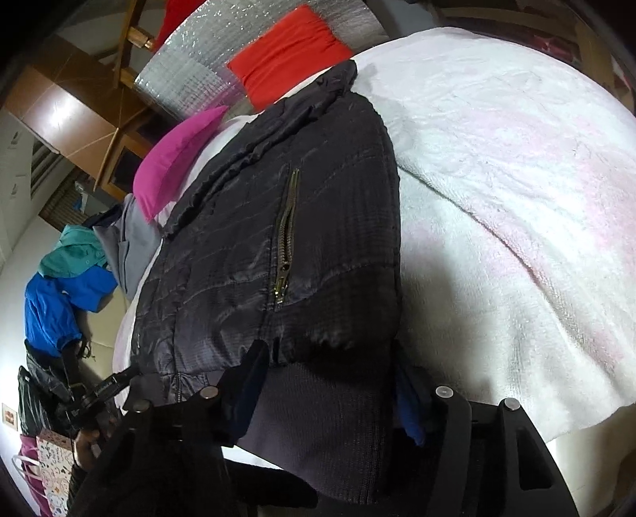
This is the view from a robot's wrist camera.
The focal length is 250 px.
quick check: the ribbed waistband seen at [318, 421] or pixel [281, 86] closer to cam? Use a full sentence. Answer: In the comparison between the ribbed waistband seen at [318, 421] and pixel [281, 86], the closer to the camera is the ribbed waistband seen at [318, 421].
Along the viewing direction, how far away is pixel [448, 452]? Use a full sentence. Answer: Along the camera's viewing axis, pixel [448, 452] is 4.4 cm out.
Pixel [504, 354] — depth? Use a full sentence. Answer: The distance between the lens and pixel [504, 354] is 8.4 cm.
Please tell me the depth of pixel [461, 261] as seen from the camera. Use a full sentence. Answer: The distance from the camera to pixel [461, 261] is 11.2 cm.
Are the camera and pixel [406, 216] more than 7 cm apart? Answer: Yes.
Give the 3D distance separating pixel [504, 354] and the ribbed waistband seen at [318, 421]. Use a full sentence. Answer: Pixel [504, 354] and the ribbed waistband seen at [318, 421] are 9.5 cm apart.
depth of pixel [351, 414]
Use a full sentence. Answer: The depth at pixel [351, 414] is 9.8 cm.
